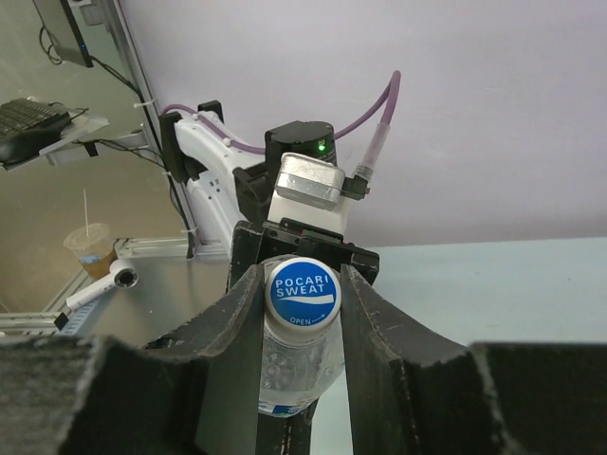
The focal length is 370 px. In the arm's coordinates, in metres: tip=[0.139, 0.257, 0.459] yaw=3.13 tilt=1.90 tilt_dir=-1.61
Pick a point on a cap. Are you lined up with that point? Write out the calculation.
Cap: pixel (302, 286)
Where the gripper would land, going straight down: (313, 345)
Error right in the picture ≈ -0.001 m
Error up in the picture ≈ -0.008 m (measured parallel to the ground, though from here the point appears above the landing spot)
Picture right, in the arm's axes = (cos(yaw), sin(yaw)) = (cos(3.13), sin(3.13)) = (-1.000, 0.012)
Picture up, in the arm's axes = (-sin(yaw), cos(yaw)) = (-0.012, -1.000)
Move = error right · picture right + error up · picture up = -0.001 · (-1.000, 0.012) + (-0.008) · (-0.012, -1.000) = (0.001, 0.008) m
Goal = tip + move = (0.139, 0.257) + (0.001, 0.008) = (0.140, 0.265) m
Length of the move = √(0.001² + 0.008²) = 0.008 m
Lined up (within 0.02 m)? 0.008 < 0.02, so yes
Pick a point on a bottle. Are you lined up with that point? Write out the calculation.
Bottle: pixel (302, 355)
Where the gripper would land, going straight down: (313, 345)
Error right in the picture ≈ -0.005 m
Error up in the picture ≈ -0.008 m
Picture right, in the arm's axes = (cos(yaw), sin(yaw)) = (cos(3.13), sin(3.13)) = (-1.000, 0.012)
Picture up, in the arm's axes = (-sin(yaw), cos(yaw)) = (-0.012, -1.000)
Move = error right · picture right + error up · picture up = -0.005 · (-1.000, 0.012) + (-0.008) · (-0.012, -1.000) = (0.005, 0.008) m
Goal = tip + move = (0.139, 0.257) + (0.005, 0.008) = (0.144, 0.265) m
Length of the move = √(0.005² + 0.008²) = 0.009 m
Lined up (within 0.02 m)? 0.009 < 0.02, so yes
